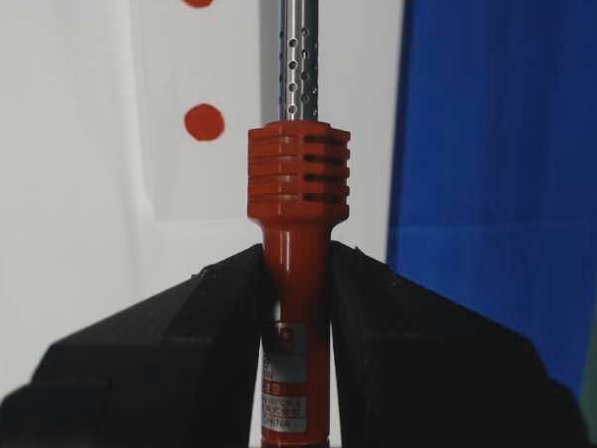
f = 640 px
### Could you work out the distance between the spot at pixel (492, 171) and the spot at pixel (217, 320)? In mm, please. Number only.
311

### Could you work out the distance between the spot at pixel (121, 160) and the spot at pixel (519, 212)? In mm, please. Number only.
232

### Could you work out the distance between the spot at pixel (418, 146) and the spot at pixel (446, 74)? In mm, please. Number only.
42

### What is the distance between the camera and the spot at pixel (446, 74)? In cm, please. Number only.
35.0

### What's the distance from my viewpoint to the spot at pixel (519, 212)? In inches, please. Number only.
15.1

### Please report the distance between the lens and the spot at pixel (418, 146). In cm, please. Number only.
36.1

